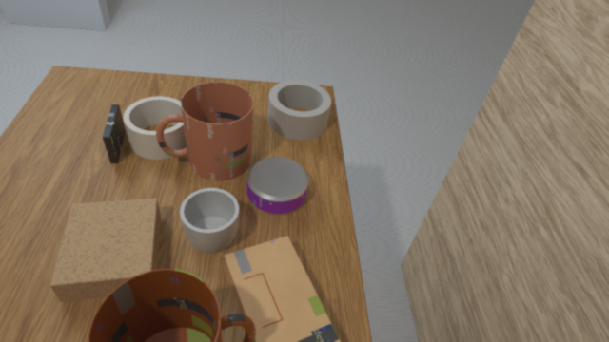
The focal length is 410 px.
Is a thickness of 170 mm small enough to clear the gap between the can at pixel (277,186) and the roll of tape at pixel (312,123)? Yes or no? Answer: no
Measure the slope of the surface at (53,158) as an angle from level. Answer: 0 degrees
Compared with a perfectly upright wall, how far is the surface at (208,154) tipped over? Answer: 2 degrees
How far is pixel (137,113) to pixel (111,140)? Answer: 76 mm
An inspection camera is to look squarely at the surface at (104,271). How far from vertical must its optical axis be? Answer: 0 degrees
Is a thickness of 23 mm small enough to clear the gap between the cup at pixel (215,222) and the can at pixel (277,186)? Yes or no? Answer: yes
